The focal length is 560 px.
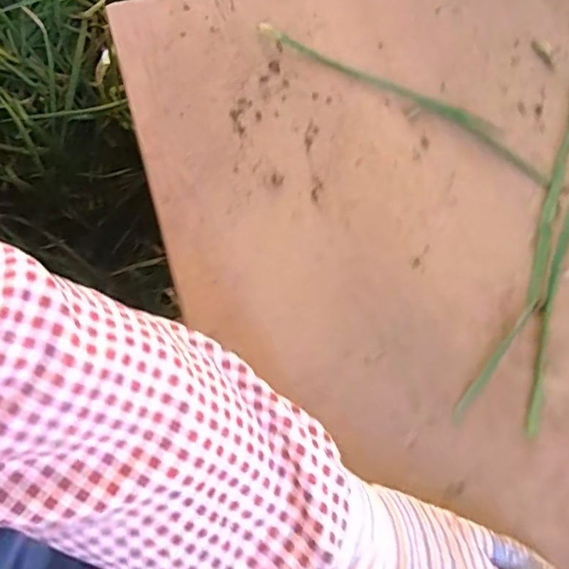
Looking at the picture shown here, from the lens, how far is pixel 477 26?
0.525m

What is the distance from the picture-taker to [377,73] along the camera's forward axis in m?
0.488

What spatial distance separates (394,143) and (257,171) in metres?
0.117

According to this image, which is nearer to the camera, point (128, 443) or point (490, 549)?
point (128, 443)

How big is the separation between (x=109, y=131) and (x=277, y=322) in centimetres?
37.6

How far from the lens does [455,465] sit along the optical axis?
413 millimetres

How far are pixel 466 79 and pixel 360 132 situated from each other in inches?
4.59

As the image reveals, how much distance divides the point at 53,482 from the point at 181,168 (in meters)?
0.248

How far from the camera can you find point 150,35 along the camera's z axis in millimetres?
443

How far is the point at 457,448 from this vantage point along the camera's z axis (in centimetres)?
41.5

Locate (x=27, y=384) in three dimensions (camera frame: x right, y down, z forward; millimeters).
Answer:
(-103, 39, 219)

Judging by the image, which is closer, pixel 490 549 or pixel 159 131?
pixel 490 549

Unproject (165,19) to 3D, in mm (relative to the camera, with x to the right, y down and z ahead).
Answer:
(-104, -233, 451)

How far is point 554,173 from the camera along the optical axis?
0.488 m

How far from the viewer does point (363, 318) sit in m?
0.422

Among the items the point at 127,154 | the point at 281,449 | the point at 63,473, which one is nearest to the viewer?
the point at 63,473

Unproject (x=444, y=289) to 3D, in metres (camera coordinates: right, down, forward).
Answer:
(0.109, -0.003, 0.440)

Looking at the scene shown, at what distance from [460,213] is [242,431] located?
0.263 m

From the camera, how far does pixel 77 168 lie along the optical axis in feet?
2.187

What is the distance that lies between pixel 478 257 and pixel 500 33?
228 mm

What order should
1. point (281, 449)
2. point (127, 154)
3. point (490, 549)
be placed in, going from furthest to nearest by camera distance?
point (127, 154) > point (490, 549) > point (281, 449)

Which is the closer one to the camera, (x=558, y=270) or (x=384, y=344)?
(x=384, y=344)

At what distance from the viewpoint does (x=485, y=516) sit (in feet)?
1.344
